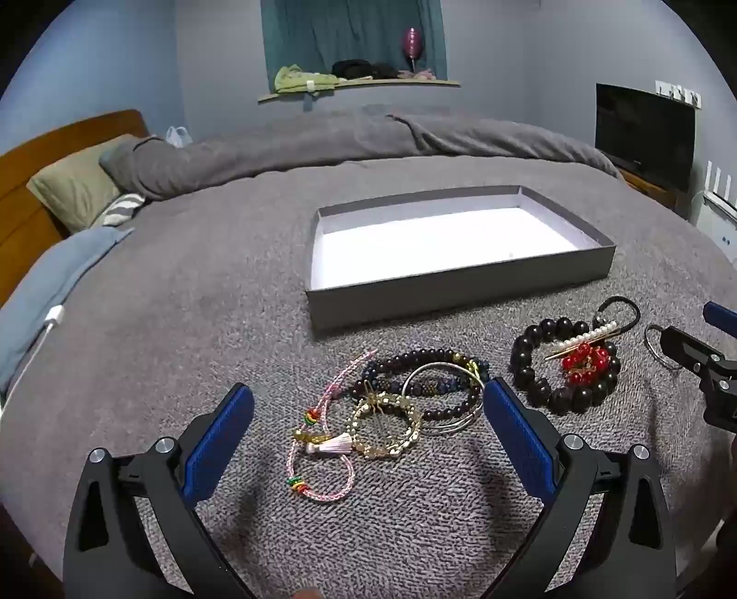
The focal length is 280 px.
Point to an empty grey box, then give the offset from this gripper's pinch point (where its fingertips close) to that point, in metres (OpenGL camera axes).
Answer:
(460, 288), offset (0.067, 0.046, -0.066)

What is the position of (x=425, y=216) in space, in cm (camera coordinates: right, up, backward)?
(7.5, 11.4, -35.2)

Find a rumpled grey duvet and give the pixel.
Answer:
(359,138)

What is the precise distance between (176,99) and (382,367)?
2.562 m

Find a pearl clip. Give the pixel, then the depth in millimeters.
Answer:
(585, 336), 154 millimeters

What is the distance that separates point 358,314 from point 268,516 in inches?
5.61

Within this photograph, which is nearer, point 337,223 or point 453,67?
point 337,223

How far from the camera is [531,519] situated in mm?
82

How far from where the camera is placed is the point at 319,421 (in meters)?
0.148

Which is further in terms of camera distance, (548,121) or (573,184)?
(548,121)

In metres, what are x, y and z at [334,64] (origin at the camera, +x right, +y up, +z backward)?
(-0.288, 2.033, -1.757)

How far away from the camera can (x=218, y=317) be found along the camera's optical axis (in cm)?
23.9

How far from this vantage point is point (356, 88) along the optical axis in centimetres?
174.4

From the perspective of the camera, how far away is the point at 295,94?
1.705m

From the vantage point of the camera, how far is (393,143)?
2.227 feet

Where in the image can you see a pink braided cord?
[318, 470]

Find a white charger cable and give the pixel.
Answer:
(50, 322)

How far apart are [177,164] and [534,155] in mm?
1155

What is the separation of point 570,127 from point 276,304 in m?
2.186

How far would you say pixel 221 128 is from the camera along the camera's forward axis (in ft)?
5.763

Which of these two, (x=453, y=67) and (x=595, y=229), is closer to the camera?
(x=595, y=229)

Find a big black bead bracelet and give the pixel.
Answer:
(539, 364)

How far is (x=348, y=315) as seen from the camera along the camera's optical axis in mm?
201
